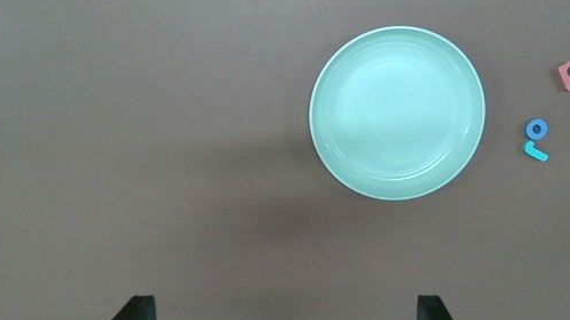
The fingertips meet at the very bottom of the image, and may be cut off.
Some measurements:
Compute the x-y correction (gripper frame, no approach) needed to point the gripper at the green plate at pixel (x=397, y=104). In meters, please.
right 0.104, then up 0.071
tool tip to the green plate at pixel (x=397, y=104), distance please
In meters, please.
0.378
